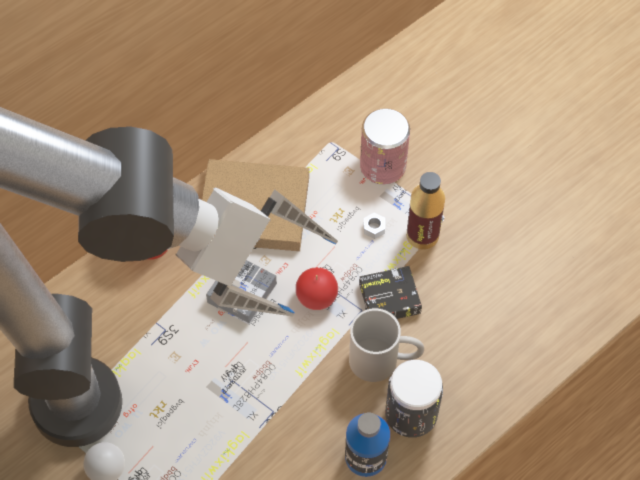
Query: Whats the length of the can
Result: Approx. 0.12 m.
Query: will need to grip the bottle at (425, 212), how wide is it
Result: Approx. 0.05 m.
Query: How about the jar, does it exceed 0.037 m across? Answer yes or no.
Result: Yes.
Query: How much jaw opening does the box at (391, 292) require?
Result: Approx. 0.08 m.
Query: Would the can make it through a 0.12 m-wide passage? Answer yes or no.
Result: Yes.
